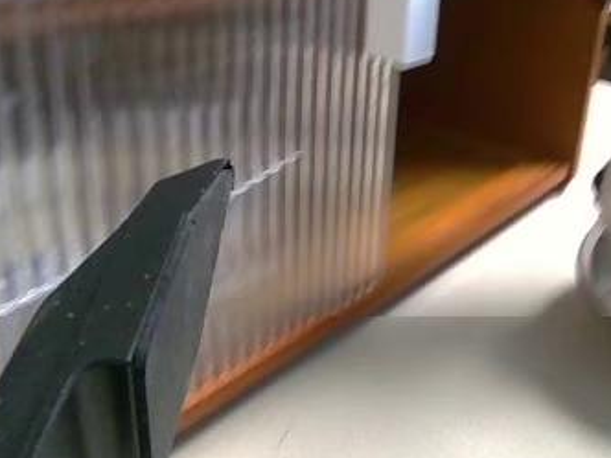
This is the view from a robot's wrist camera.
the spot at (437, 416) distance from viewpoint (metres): 0.307
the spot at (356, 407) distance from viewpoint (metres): 0.312
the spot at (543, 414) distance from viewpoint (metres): 0.304
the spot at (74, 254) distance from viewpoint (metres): 0.222
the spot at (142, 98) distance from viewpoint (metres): 0.217
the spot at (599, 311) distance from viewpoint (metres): 0.358
